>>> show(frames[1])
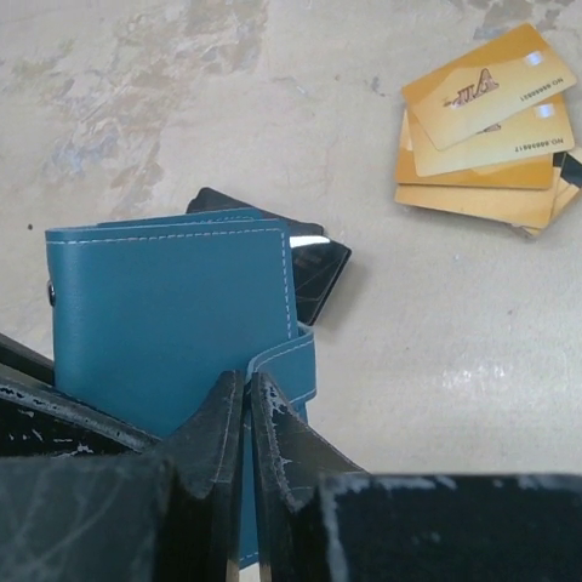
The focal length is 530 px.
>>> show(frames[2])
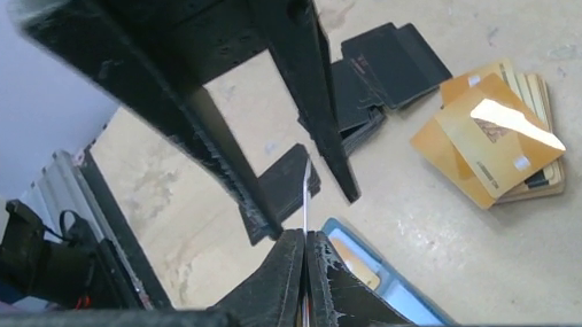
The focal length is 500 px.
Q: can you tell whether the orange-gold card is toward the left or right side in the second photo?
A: right
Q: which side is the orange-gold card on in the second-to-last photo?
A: right
